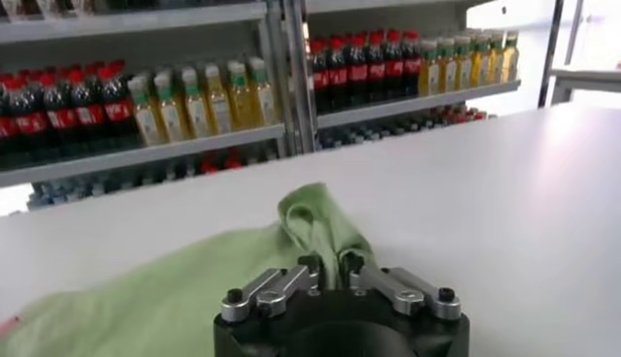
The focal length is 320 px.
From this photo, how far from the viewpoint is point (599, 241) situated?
0.29 meters

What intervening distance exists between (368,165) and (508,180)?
18.6cm

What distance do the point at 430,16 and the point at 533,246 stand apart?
1480 mm

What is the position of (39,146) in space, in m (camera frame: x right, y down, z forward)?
(-0.759, -0.102, 0.886)

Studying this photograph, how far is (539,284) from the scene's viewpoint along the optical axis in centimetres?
25.0

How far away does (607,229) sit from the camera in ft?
0.99

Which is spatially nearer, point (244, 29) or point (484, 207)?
point (484, 207)

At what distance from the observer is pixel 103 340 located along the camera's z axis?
0.23 meters

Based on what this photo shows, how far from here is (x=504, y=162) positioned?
45.3 centimetres

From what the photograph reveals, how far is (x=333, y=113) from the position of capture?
3.578ft

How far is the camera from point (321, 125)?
110.1 centimetres

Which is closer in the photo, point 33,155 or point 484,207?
point 484,207

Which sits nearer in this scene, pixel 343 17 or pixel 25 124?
pixel 25 124

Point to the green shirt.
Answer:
(315, 218)

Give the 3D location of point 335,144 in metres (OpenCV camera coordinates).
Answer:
(0.099, -0.158, 1.283)

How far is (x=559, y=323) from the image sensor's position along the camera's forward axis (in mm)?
217

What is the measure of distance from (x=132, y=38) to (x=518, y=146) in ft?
4.04

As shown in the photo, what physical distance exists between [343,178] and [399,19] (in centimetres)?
125.6
